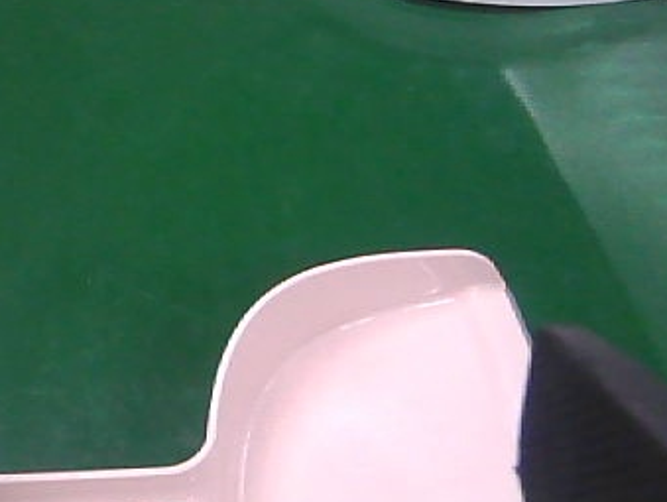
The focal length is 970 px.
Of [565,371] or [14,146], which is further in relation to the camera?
[14,146]

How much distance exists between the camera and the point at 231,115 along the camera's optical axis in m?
0.543

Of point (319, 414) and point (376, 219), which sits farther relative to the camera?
point (376, 219)

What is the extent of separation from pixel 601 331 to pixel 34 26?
1.192 ft

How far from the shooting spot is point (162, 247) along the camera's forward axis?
487mm

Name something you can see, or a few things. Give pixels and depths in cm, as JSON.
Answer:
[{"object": "dustpan", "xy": [406, 451], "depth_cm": 43.7}]

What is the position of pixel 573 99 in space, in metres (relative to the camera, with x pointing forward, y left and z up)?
(0.574, -0.137, 0.088)

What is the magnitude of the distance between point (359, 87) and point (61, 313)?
0.719ft

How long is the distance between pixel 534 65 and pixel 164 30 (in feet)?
0.733

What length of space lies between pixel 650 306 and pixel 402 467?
154mm

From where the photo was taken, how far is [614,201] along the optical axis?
0.533 metres

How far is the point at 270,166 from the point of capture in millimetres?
524

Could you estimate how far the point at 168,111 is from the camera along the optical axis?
0.541 meters

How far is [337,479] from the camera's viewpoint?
0.426 meters

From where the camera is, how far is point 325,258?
1.618 feet

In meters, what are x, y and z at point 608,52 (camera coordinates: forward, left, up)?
(0.599, -0.164, 0.120)

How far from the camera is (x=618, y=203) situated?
53.3 cm

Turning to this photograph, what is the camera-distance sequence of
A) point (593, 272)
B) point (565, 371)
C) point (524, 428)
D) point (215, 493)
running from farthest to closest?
1. point (593, 272)
2. point (215, 493)
3. point (524, 428)
4. point (565, 371)
